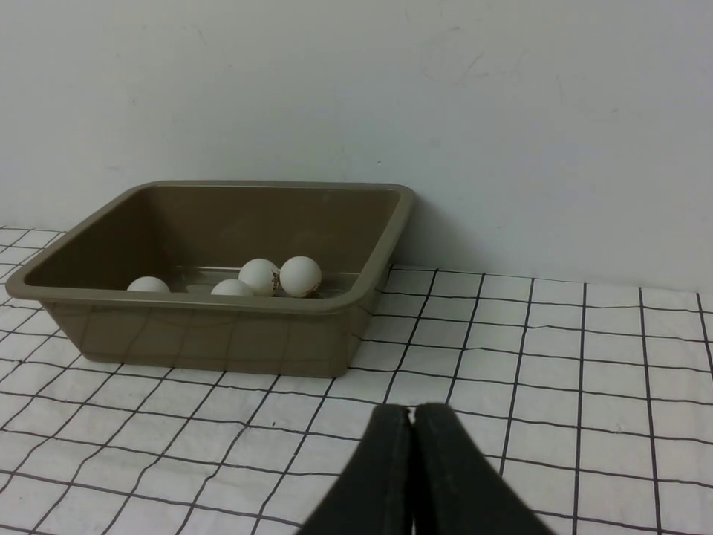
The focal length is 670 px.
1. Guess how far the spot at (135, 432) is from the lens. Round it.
About 52 centimeters
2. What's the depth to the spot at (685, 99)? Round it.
About 52 centimeters
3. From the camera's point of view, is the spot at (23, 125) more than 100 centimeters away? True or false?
False
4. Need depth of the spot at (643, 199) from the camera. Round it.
About 57 centimeters
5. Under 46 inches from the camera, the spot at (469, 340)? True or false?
True
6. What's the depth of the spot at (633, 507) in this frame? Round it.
About 40 centimeters
